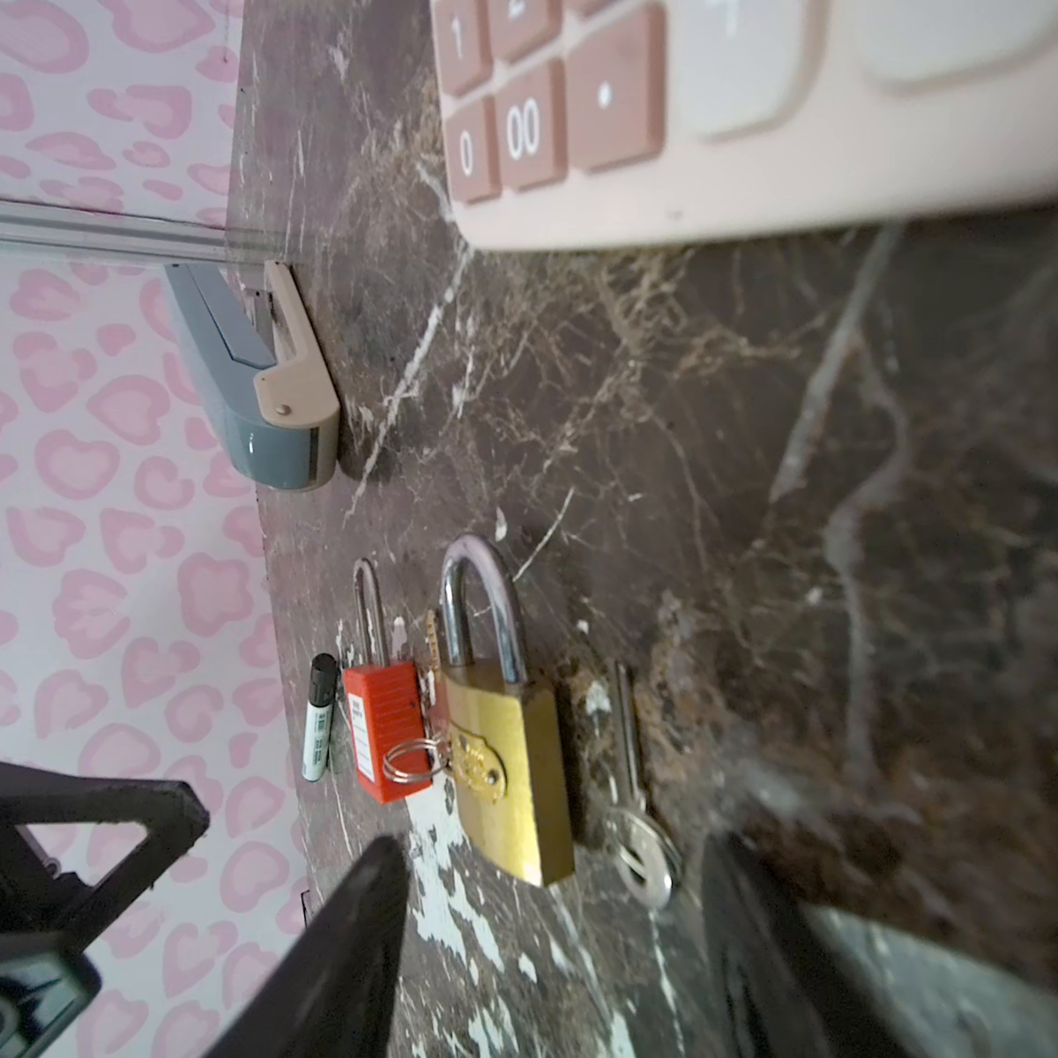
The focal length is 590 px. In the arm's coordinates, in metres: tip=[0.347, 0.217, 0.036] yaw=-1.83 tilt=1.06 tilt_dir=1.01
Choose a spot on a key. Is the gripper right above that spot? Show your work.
Key: pixel (647, 857)
Going straight down, the gripper lands at: (670, 813)
Gap right in the image: about -0.005 m
Gap up in the image: about -0.012 m
Image right, in the arm's axes = (cos(yaw), sin(yaw)) = (cos(-1.83), sin(-1.83)) = (-0.256, -0.967)
Image up, in the arm's axes = (-sin(yaw), cos(yaw)) = (0.967, -0.256)
Move = gap right * image right + gap up * image up = -0.005 * (-0.256, -0.967) + (-0.012) * (0.967, -0.256) = (-0.010, 0.008) m
Goal = tip + move = (0.347, 0.217) + (-0.010, 0.008) = (0.337, 0.225) m
Distance to move = sqrt((-0.010)^2 + 0.008^2) = 0.013 m
Lined up (within 0.02 m)? 0.013 < 0.02, so yes
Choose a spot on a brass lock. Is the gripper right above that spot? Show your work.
Brass lock: pixel (506, 751)
Going straight down, the gripper lands at: (670, 813)
Gap right in the image: about -0.036 m
Gap up in the image: about -0.002 m
Image right, in the arm's axes = (cos(yaw), sin(yaw)) = (cos(-1.83), sin(-1.83)) = (-0.256, -0.967)
Image up, in the arm's axes = (-sin(yaw), cos(yaw)) = (0.967, -0.256)
Move = gap right * image right + gap up * image up = -0.036 * (-0.256, -0.967) + (-0.002) * (0.967, -0.256) = (0.007, 0.035) m
Goal = tip + move = (0.347, 0.217) + (0.007, 0.035) = (0.354, 0.252) m
Distance to move = sqrt(0.007^2 + 0.035^2) = 0.036 m
Lined up (within 0.02 m)? 0.036 >= 0.02, so no
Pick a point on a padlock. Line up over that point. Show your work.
Padlock: pixel (383, 696)
Going straight down, the gripper lands at: (670, 813)
Gap right in the image: about -0.139 m
Gap up in the image: about -0.034 m, after correcting for the viewing angle (in raw pixels, the point is above the landing spot)
Image right, in the arm's axes = (cos(yaw), sin(yaw)) = (cos(-1.83), sin(-1.83)) = (-0.256, -0.967)
Image up, in the arm's axes = (-sin(yaw), cos(yaw)) = (0.967, -0.256)
Move = gap right * image right + gap up * image up = -0.139 * (-0.256, -0.967) + (-0.034) * (0.967, -0.256) = (0.003, 0.143) m
Goal = tip + move = (0.347, 0.217) + (0.003, 0.143) = (0.350, 0.360) m
Distance to move = sqrt(0.003^2 + 0.143^2) = 0.143 m
Lined up before the move (within 0.02 m)? 0.143 >= 0.02, so no
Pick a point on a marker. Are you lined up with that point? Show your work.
Marker: pixel (324, 670)
Going straight down, the gripper lands at: (670, 813)
Gap right in the image: about -0.288 m
Gap up in the image: about -0.081 m, after correcting for the viewing angle (in raw pixels, the point is above the landing spot)
Image right, in the arm's axes = (cos(yaw), sin(yaw)) = (cos(-1.83), sin(-1.83)) = (-0.256, -0.967)
Image up, in the arm's axes = (-sin(yaw), cos(yaw)) = (0.967, -0.256)
Move = gap right * image right + gap up * image up = -0.288 * (-0.256, -0.967) + (-0.081) * (0.967, -0.256) = (-0.005, 0.299) m
Goal = tip + move = (0.347, 0.217) + (-0.005, 0.299) = (0.342, 0.516) m
Distance to move = sqrt((-0.005)^2 + 0.299^2) = 0.299 m
Lined up (within 0.02 m)? 0.299 >= 0.02, so no
